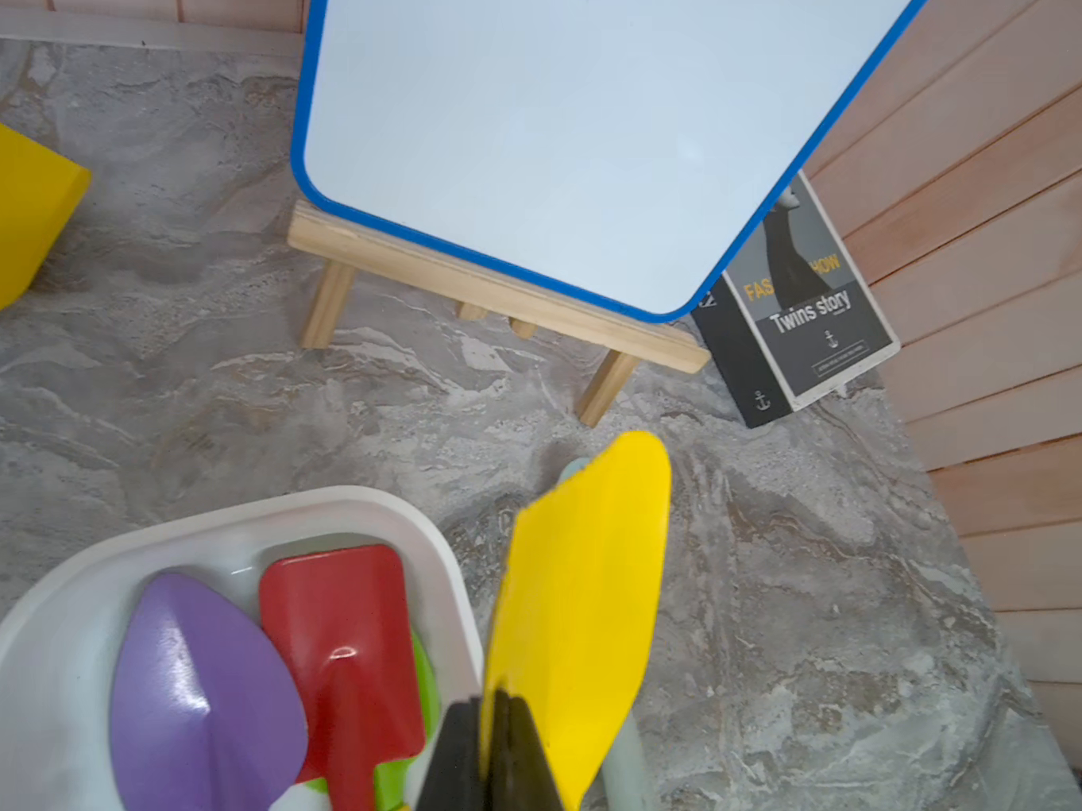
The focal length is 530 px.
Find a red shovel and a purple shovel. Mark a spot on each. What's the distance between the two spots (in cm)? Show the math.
Red shovel: at (333, 596), depth: about 24.5 cm
Purple shovel: at (206, 721), depth: about 21.9 cm
Offset in the image plane: about 6.0 cm
Depth offset = 24.5 - 21.9 = 2.6 cm
Distance = sqrt(offset in the image plane^2 + depth offset^2) = sqrt(6.0^2 + 2.6^2) = 6.5 cm
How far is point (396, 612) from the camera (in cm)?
25.0
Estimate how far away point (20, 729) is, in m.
0.175
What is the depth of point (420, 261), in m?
0.237
